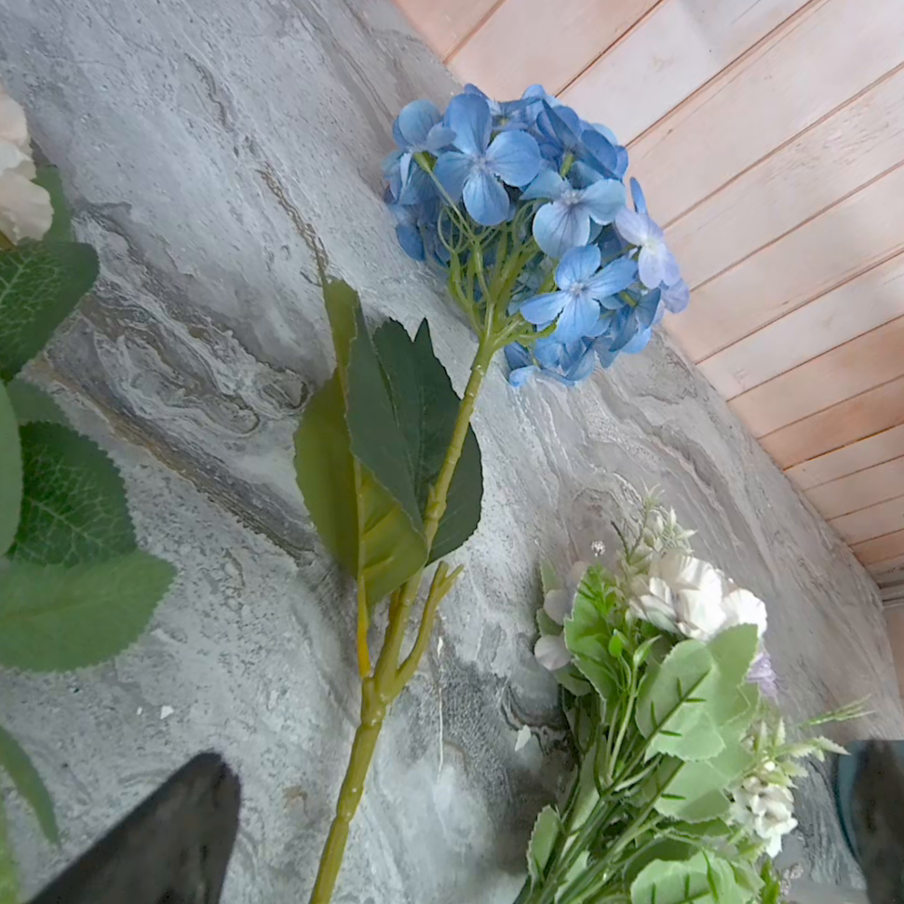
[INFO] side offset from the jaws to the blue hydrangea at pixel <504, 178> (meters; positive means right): -0.011
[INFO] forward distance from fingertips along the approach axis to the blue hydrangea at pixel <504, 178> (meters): 0.224
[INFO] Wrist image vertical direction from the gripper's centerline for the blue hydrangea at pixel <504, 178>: up
